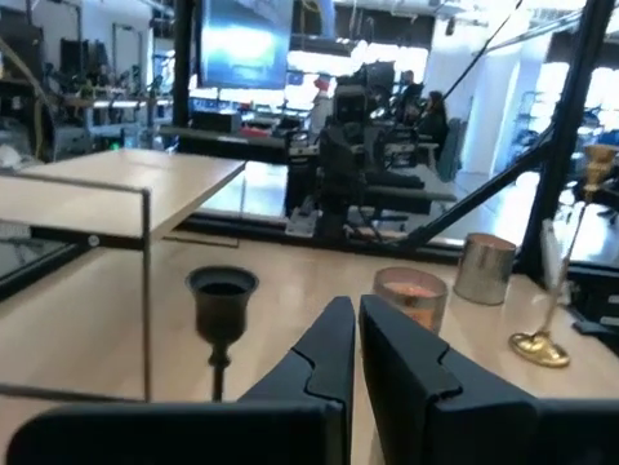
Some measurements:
Who's closer to the camera, pixel [344, 293] or pixel [472, 120]?
Answer: pixel [344, 293]
So how far away from us is pixel [391, 355] in this picture? Use cm. A rough figure will do. Leave out the unit.
Answer: 8
dist pixel [147, 155] to pixel [489, 22]? Use cm. A rough figure will do. Leave out the unit.
Answer: 448
In this picture, how far from the camera is pixel [252, 45]? Use cm. A rough figure will do. Leave out the unit.
Answer: 127
Check the photo: how much farther is pixel [147, 155] than pixel [165, 216]? Use cm. A rough figure will do. Leave out the unit.
Answer: 28
Estimate the camera's range to pixel [489, 22]. Use cm. A rough figure will do. Leave out the unit.
Answer: 410
